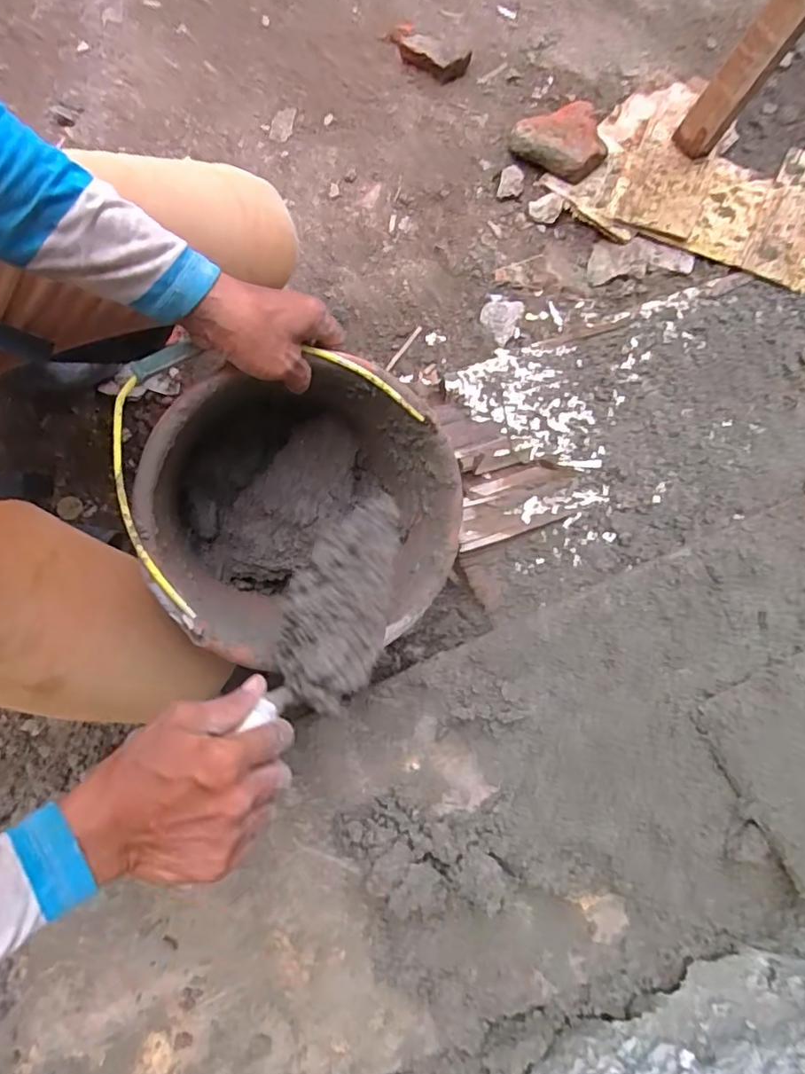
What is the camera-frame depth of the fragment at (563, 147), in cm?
85.6
